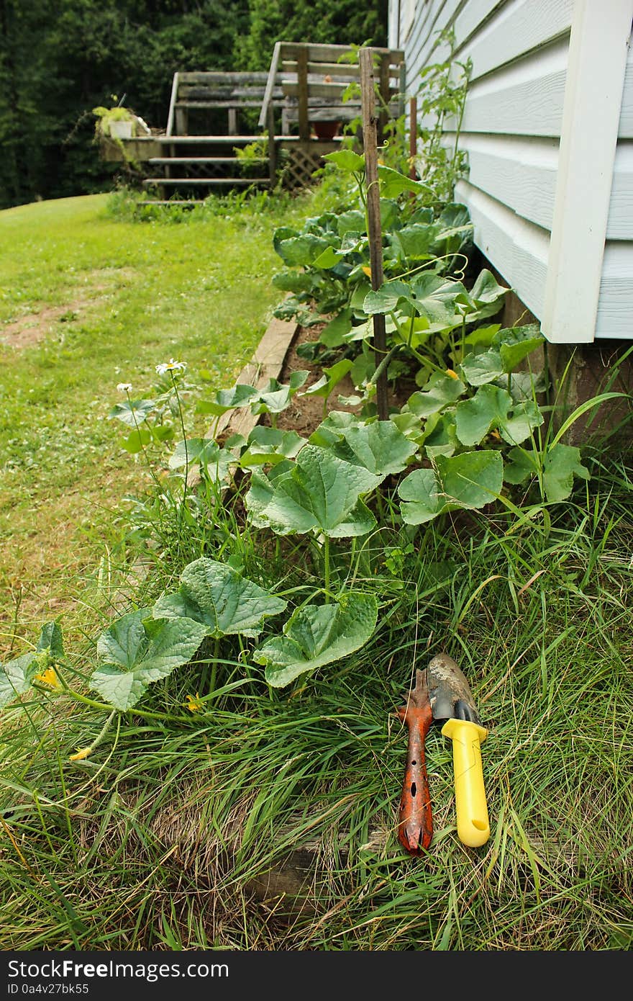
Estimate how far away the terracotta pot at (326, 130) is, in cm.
873.4
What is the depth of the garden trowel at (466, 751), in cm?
122.5
